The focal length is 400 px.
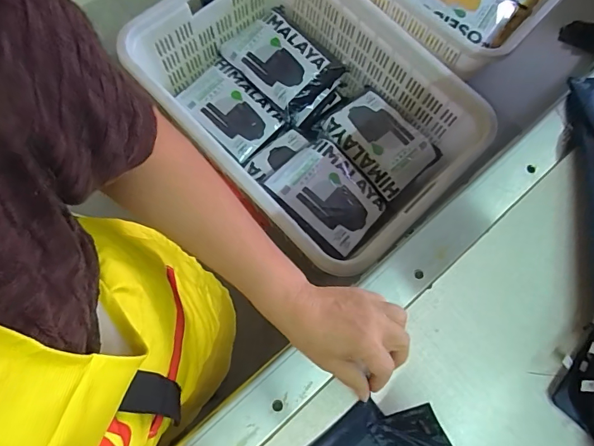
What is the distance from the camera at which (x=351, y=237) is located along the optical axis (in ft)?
3.41

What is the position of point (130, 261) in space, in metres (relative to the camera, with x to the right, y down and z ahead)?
(-0.141, 0.033, 0.345)

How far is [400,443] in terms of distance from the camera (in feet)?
1.20

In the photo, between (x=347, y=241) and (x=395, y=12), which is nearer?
(x=347, y=241)

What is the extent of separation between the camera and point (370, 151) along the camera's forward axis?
3.626 ft

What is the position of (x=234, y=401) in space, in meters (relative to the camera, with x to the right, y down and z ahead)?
(-0.059, 0.168, 0.382)

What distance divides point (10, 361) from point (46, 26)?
0.14m

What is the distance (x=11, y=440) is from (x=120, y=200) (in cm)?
21.6

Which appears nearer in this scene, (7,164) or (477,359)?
(7,164)

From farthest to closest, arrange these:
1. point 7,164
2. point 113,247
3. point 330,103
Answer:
point 330,103
point 113,247
point 7,164

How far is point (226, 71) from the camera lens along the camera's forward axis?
3.960 feet

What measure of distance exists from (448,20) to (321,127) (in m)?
0.47

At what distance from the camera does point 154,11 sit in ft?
3.31

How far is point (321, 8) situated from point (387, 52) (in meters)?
0.24

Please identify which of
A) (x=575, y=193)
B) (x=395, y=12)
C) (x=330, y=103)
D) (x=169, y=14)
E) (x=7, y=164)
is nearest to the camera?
(x=7, y=164)

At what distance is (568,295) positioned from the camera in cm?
41.9

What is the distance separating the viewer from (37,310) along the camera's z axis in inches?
6.72

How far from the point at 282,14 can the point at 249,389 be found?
1.15 meters

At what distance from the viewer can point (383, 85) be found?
3.836 feet

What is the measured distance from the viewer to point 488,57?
105.3 centimetres

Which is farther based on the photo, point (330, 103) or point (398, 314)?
point (330, 103)

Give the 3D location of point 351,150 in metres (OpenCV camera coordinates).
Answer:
(0.153, -0.200, 1.112)

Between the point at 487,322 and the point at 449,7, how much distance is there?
1063mm
